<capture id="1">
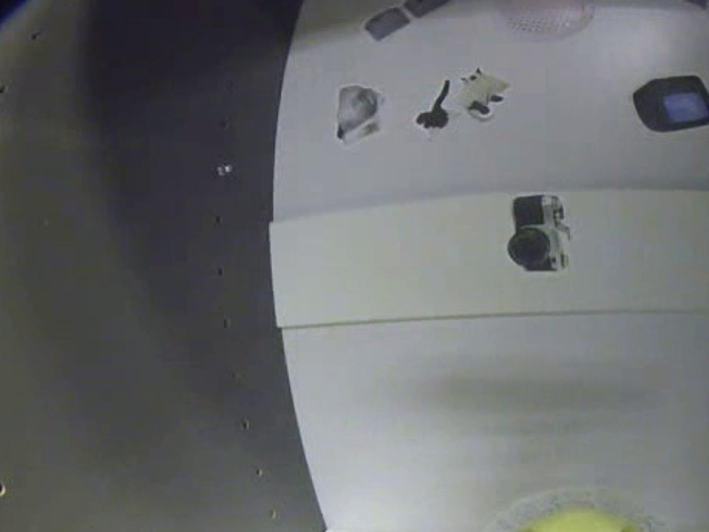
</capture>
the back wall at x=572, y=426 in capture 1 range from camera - 0.236 metres
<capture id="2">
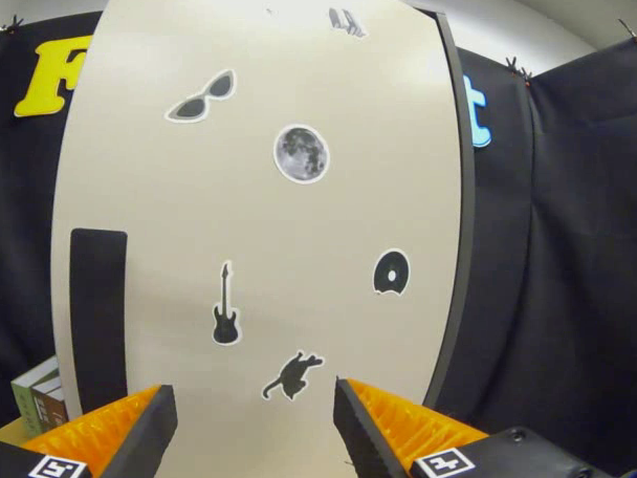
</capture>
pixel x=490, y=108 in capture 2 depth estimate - 0.941 metres
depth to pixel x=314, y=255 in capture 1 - 0.296 metres
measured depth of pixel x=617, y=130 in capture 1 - 0.233 metres
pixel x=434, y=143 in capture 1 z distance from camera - 0.271 metres
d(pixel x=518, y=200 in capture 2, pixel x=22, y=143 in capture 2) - 1.417 metres
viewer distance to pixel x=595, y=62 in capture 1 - 0.239 metres
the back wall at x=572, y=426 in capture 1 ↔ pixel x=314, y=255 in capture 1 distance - 0.182 metres
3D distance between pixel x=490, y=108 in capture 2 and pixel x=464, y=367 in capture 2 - 0.933 metres
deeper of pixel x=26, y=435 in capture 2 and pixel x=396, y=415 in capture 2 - Pixel x=26, y=435 in capture 2
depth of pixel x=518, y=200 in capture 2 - 0.963 metres
